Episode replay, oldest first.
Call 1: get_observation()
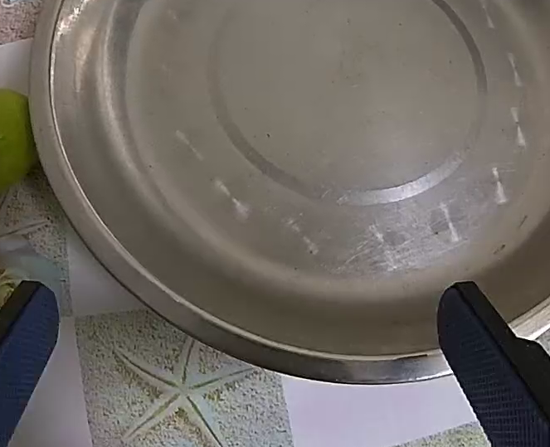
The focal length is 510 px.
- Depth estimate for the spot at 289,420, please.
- Roughly 15.9 cm.
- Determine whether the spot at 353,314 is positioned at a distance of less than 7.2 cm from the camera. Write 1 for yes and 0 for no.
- 0
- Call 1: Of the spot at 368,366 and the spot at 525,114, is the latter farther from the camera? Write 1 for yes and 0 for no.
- 1
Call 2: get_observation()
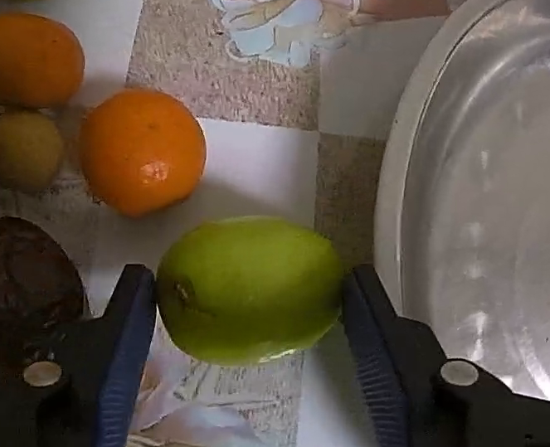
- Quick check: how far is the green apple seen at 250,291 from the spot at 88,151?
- Roughly 6.0 cm.
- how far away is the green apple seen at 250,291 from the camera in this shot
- Roughly 11.1 cm.
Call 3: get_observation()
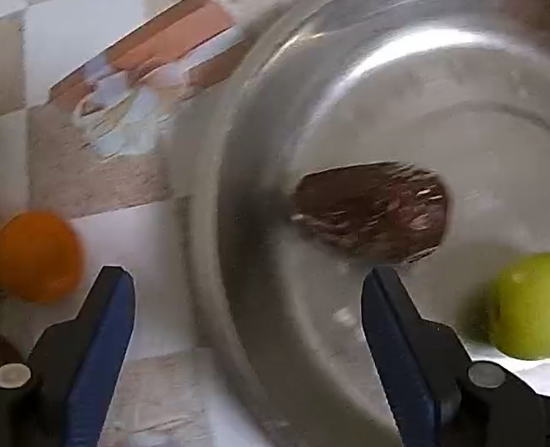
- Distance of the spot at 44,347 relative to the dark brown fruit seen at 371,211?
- Roughly 11.2 cm.
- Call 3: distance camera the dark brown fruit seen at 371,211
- Roughly 16.7 cm.
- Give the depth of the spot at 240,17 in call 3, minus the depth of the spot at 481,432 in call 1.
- 6.6 cm.
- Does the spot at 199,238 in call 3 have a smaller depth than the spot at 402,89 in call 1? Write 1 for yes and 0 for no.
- 1
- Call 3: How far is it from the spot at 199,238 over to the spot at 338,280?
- Roughly 5.7 cm.
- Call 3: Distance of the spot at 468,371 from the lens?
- Roughly 7.9 cm.
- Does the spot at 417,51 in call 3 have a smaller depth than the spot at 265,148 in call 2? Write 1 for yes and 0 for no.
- 0
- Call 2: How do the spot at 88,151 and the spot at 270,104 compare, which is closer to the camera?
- The spot at 88,151.
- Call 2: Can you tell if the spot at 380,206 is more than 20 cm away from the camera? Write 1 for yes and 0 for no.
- 0
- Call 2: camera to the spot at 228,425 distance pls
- Roughly 14.2 cm.
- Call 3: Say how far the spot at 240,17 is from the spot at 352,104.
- Roughly 6.8 cm.
